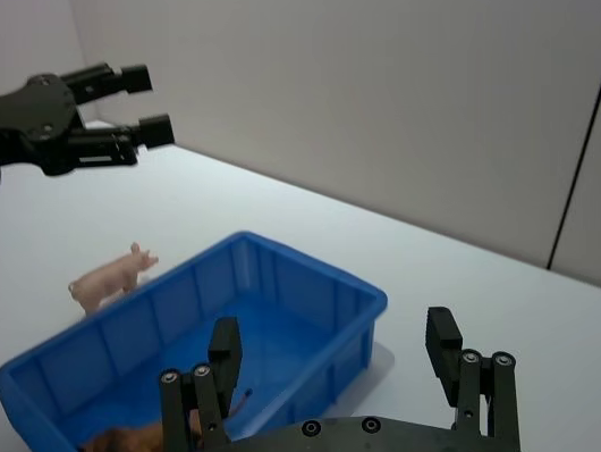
- Need depth of pixel (142,299) from the camera. Reply in plain English.
- It's about 15 in away.
- What's the camera's distance to pixel (543,367)? Reply in plain English.
- About 15 in from the camera.
- What's the depth to pixel (418,133)? Reply in plain English.
- It's 22 in away.
- For this image, determine the depth of pixel (24,116). Reply in plain English.
- The camera is 10 in from pixel (24,116).
